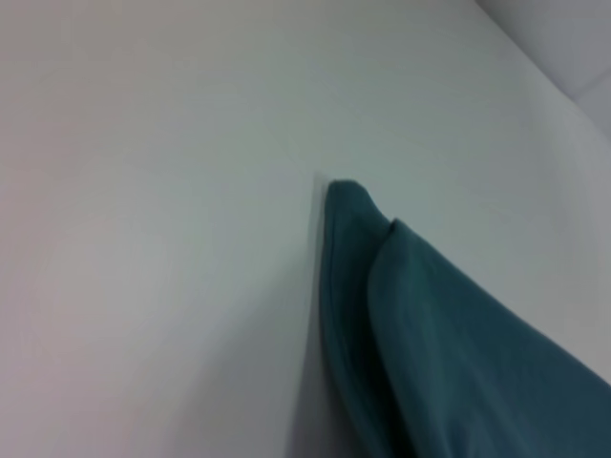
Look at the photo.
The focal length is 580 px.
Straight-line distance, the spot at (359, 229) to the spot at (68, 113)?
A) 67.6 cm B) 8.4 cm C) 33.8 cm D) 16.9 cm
D
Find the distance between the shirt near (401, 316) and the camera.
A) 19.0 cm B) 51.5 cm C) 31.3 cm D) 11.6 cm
C
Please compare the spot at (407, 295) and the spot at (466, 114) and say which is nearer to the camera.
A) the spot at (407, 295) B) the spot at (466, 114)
A
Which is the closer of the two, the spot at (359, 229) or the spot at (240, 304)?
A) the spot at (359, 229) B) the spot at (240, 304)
B
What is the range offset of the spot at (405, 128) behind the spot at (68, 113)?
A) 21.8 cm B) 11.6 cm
A
